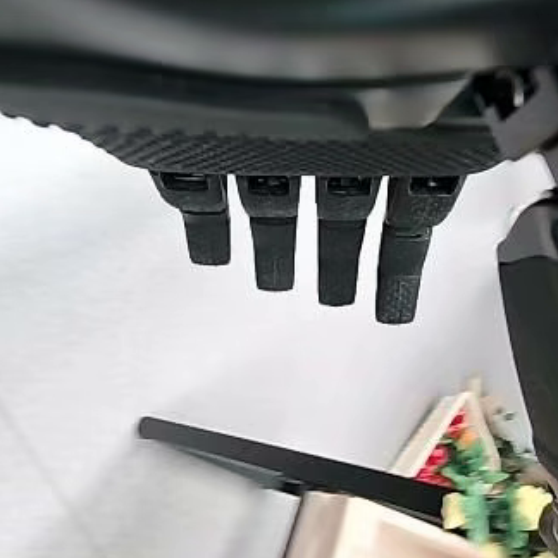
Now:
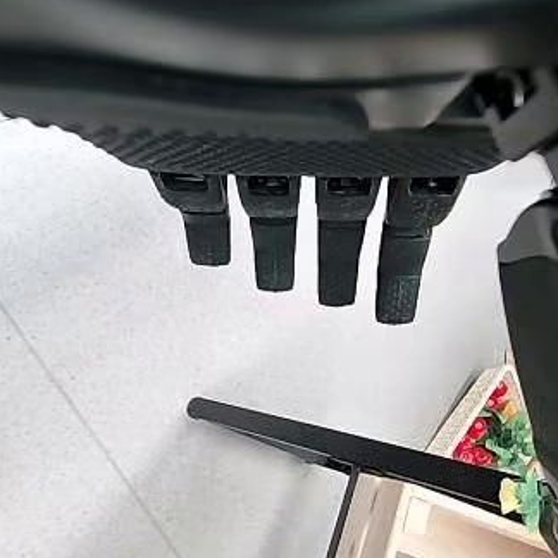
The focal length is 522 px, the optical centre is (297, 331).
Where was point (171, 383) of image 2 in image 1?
[119, 400]
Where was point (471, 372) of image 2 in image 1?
[431, 397]
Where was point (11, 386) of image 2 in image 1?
out of view
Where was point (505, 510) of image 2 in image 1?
[449, 526]
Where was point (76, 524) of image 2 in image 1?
[10, 548]
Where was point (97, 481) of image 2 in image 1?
[35, 502]
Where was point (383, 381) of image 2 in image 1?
[343, 404]
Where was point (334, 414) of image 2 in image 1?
[293, 436]
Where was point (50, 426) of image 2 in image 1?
out of view
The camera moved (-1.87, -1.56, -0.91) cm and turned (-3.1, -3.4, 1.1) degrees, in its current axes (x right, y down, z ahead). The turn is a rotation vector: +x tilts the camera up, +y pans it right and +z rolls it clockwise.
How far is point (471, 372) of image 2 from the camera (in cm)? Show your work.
Same point in image 1: (431, 397)
Lens distortion: small
Without the rotation = (431, 397) rotated by (3.1, 3.4, -1.1) degrees = (465, 366)
Shift in x = 465 − 471 = -6 px, too small to triangulate
Depth by eye ≈ 141.3 cm
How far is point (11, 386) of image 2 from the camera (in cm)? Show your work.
Same point in image 1: out of view, so can't triangulate
Depth by eye ≈ 60.5 cm
